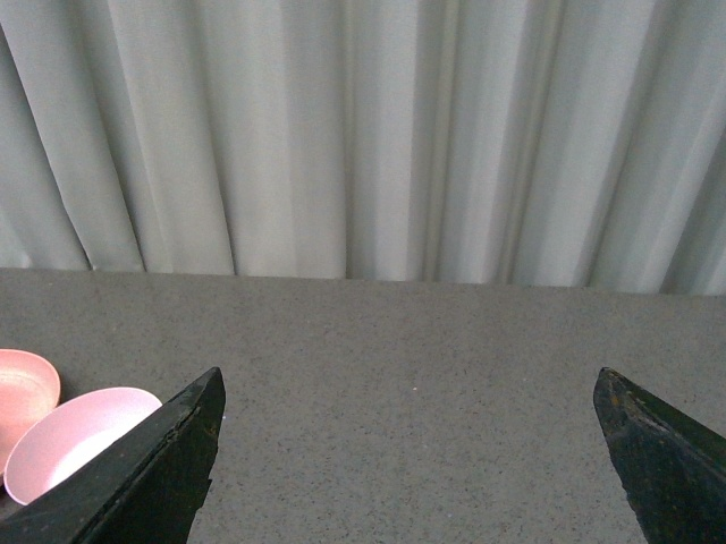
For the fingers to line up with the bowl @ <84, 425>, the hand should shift 10.6 in left.
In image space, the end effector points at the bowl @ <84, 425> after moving down.
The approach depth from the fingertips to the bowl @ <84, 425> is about 8.5 in.
